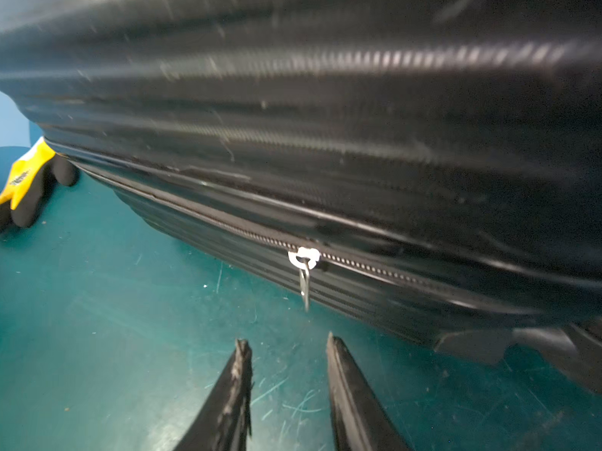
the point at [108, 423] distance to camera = 18.8cm
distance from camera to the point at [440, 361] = 17.8cm
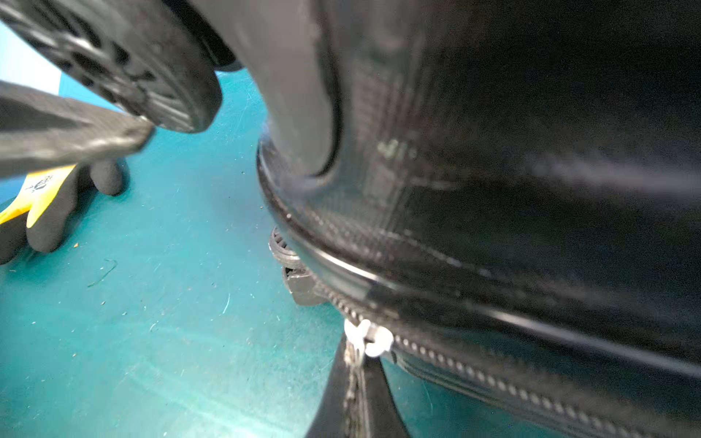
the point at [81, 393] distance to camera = 17.6cm
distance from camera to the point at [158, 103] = 8.4cm
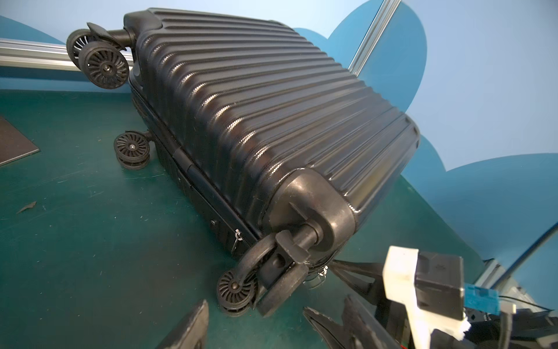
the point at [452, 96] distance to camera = 49.3cm
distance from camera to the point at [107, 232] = 27.9cm
